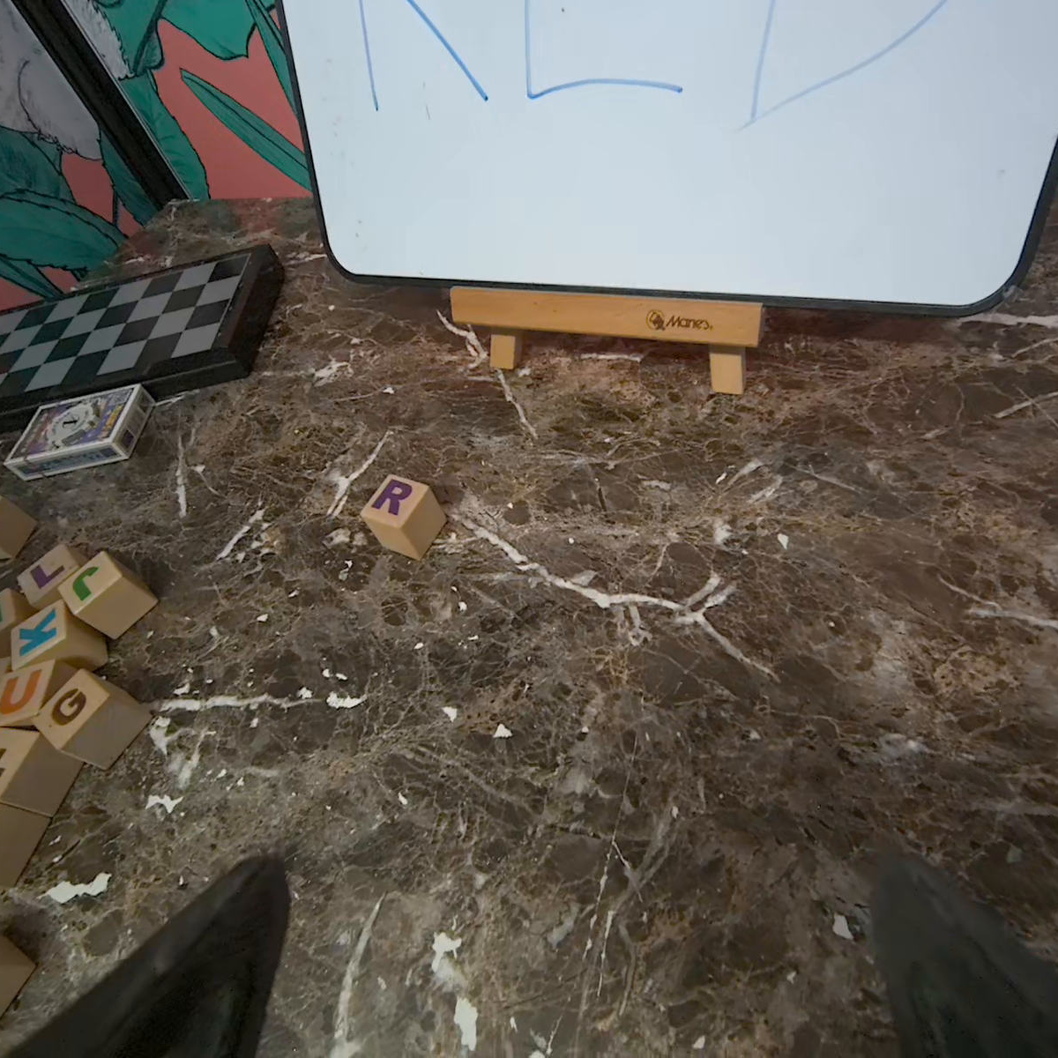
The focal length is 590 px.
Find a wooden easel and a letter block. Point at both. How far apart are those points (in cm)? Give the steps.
Wooden easel: at (725, 324), depth: about 32.5 cm
Letter block: at (407, 516), depth: about 32.2 cm
Difference across the image: about 19.9 cm
Depth difference = 32.5 - 32.2 = 0.3 cm
Distance = sqrt(difference across the image^2 + depth difference^2) = sqrt(19.9^2 + 0.3^2) = 19.9 cm
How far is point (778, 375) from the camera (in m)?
0.367
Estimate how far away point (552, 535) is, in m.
0.332
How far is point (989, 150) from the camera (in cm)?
26.5
